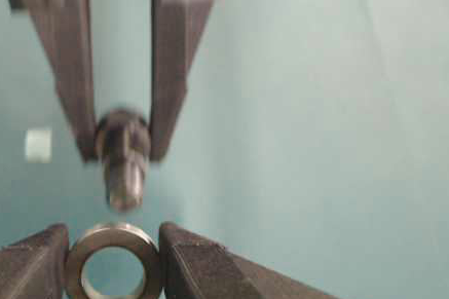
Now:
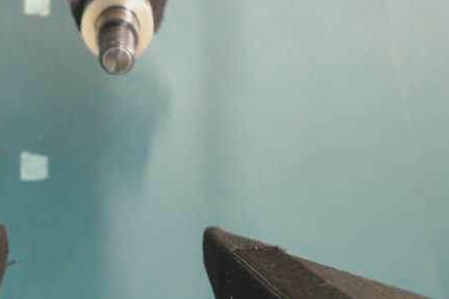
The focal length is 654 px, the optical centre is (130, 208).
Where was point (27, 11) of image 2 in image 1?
[28, 153]
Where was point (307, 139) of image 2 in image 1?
[337, 284]
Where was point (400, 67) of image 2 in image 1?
[430, 198]
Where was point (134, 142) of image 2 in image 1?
hidden
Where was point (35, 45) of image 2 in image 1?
[35, 190]
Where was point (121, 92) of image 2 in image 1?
hidden
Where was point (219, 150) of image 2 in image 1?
out of view
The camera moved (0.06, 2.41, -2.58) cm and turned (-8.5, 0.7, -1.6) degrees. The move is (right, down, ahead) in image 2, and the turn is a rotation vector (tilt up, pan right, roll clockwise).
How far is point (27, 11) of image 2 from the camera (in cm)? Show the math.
In image 1: (28, 153)
Lens distortion: small
With the camera's turn undone = (28, 153) rotated by (8.5, -0.7, 1.6) degrees = (20, 50)
Disparity in y = 50 - 11 = 39 px
Pixels from centre = 50 - 208 = -158 px
Depth = (focal length · move down - pixels from centre · move ahead) / disparity = (654 · 2.41 - (-158) · (-2.58)) / 39 = (1576.14 - 407.64) / 39 = 1168.5 / 39 = 30.0 cm
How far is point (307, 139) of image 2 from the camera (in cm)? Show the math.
In image 1: (337, 284)
Lens distortion: small
With the camera's turn undone = (337, 284) rotated by (8.5, -0.7, 1.6) degrees = (326, 192)
Disparity in y = 192 - 139 = 53 px
Pixels from centre = 192 - 208 = -16 px
Depth = (focal length · move down - pixels from centre · move ahead) / disparity = (654 · 2.41 - (-16) · (-2.58)) / 53 = (1576.14 - 41.28) / 53 = 1534.86 / 53 = 29.0 cm
